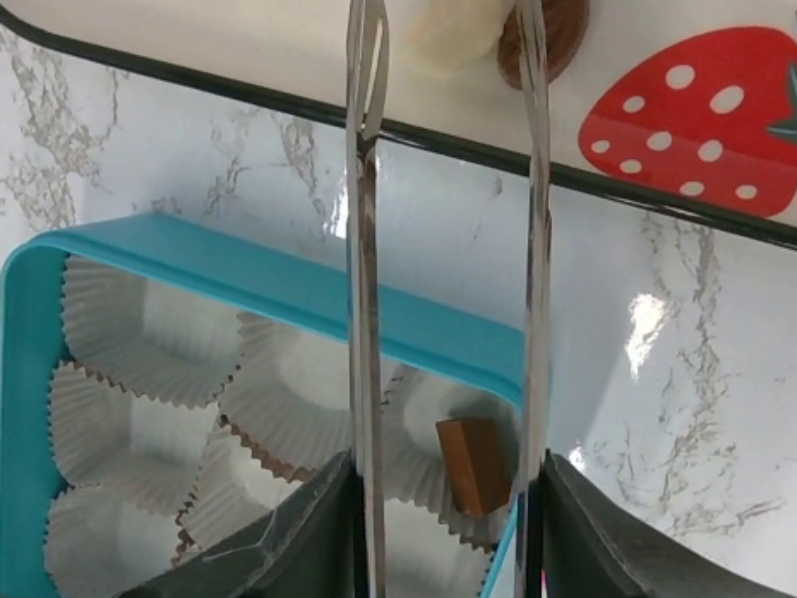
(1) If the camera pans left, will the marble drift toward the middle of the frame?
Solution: No.
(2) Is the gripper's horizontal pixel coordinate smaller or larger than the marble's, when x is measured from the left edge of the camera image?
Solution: Smaller.
